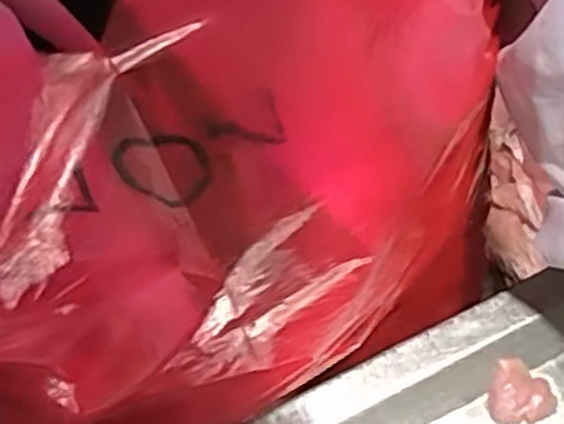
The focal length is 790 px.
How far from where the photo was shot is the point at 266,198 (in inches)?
10.84

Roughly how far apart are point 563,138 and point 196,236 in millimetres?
208

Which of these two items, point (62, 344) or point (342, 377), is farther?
point (342, 377)

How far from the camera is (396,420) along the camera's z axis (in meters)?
0.51

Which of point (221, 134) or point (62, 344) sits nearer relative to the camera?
point (221, 134)

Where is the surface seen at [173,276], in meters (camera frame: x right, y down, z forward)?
(-0.040, 0.024, 0.306)

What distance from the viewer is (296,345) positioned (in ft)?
1.26

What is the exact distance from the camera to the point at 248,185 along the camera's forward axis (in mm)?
264

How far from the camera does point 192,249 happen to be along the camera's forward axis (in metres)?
0.29

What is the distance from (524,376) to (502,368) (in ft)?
0.05

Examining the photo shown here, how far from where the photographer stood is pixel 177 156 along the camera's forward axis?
0.809ft

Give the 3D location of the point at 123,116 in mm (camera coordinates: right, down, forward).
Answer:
(-46, -28, 234)

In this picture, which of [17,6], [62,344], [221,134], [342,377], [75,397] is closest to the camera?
[17,6]

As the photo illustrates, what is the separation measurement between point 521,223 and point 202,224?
0.81 metres

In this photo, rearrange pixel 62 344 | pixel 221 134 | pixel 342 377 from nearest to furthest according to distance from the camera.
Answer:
pixel 221 134 → pixel 62 344 → pixel 342 377

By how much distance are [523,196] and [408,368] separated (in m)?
0.56

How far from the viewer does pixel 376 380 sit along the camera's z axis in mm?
516

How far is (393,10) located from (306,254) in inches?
4.24

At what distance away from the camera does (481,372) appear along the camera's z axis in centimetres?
51.5

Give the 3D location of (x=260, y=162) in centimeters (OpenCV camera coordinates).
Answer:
(-0.7, -1.6, 25.9)

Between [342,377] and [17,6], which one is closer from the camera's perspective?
[17,6]

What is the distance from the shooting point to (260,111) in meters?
0.25

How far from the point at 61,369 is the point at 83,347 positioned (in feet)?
0.11
